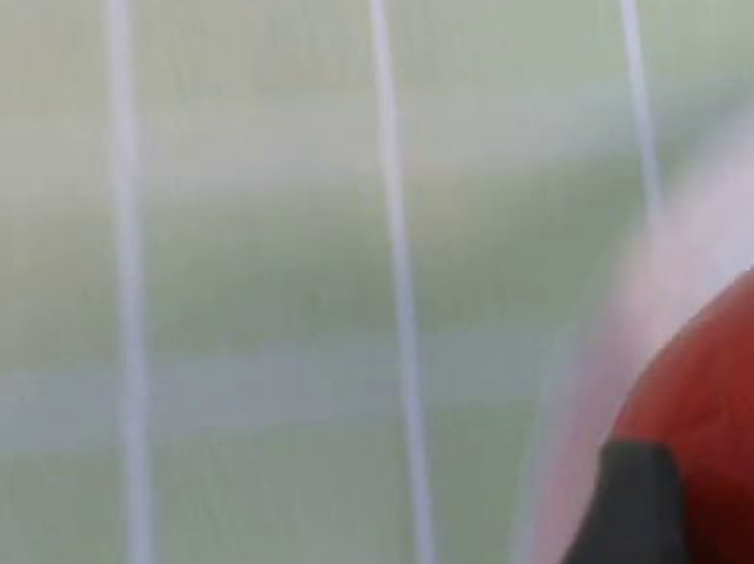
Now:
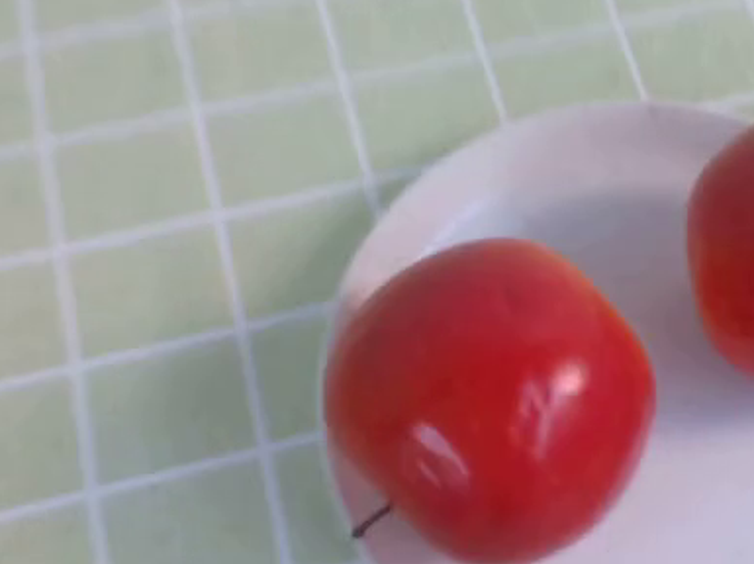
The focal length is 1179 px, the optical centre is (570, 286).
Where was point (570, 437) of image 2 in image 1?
out of view
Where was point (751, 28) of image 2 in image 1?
out of view
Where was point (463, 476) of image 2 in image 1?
out of view
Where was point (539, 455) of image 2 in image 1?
out of view
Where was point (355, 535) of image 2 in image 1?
out of view
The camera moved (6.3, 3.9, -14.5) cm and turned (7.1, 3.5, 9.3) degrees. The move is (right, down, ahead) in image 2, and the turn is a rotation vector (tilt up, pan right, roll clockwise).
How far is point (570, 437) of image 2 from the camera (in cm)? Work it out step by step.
Match in image 1: out of view, so can't triangulate
Estimated depth: about 27.1 cm
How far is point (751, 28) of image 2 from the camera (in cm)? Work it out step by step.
Match in image 1: out of view, so can't triangulate
Estimated depth: about 41.3 cm
